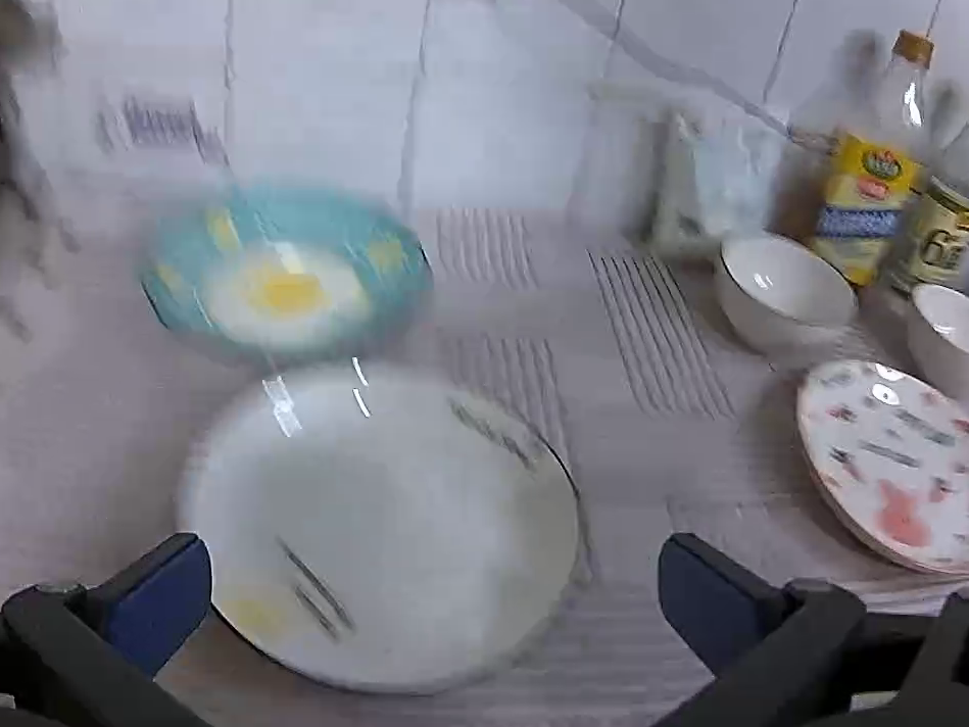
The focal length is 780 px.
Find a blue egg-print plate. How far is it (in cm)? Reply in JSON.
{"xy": [286, 282], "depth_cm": 53.5}
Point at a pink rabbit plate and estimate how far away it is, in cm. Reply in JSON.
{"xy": [914, 476], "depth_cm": 47.5}
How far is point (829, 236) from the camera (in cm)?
59.7
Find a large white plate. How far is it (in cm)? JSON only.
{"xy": [383, 527], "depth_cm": 37.9}
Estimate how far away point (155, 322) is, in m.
0.489
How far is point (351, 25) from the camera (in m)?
0.540
